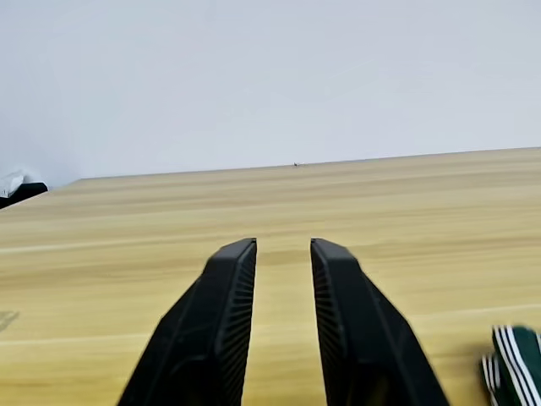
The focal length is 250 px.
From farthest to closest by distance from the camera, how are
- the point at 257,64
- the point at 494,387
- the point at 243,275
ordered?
the point at 257,64, the point at 494,387, the point at 243,275

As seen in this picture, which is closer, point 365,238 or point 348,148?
point 365,238

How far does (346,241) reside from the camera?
337mm

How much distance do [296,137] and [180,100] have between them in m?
0.288

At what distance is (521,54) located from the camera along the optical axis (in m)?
0.579

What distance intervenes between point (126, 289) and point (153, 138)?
0.478m

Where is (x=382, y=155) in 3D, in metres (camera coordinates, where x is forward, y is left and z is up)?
(0.695, -0.292, 0.175)

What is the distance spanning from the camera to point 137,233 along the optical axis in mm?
392

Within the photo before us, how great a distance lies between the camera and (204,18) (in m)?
0.529

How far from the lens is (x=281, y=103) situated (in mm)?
610

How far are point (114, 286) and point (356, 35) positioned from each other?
2.109 ft

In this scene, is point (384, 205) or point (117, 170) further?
point (117, 170)

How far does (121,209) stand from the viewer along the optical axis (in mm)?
482

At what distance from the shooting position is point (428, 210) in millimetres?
407

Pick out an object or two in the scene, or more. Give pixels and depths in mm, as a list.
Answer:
- shirt (510, 364): 153 mm

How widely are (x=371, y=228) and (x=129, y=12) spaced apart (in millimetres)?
639

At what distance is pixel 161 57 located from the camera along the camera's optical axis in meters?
0.556

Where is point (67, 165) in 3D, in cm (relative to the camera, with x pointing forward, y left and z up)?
(66.8, 54.1, 14.2)
